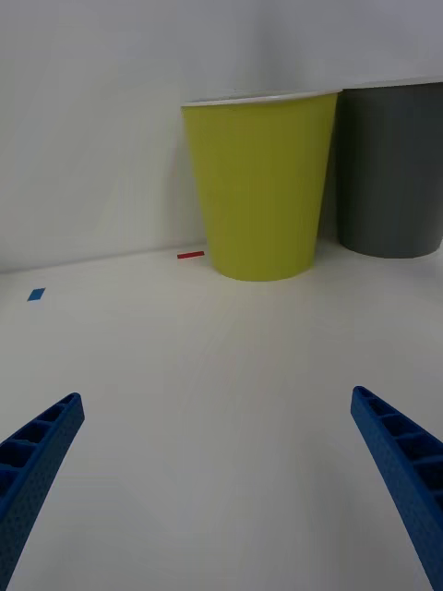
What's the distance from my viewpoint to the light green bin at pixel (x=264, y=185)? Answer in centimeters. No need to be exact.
43 centimeters
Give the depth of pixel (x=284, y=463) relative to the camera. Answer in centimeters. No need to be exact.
26 centimeters
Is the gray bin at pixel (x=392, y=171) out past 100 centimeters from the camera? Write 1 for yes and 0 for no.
0
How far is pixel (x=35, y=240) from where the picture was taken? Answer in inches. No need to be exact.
24 inches
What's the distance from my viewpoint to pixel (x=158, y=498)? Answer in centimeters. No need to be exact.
25 centimeters
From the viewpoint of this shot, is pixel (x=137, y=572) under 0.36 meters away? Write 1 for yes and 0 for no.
1
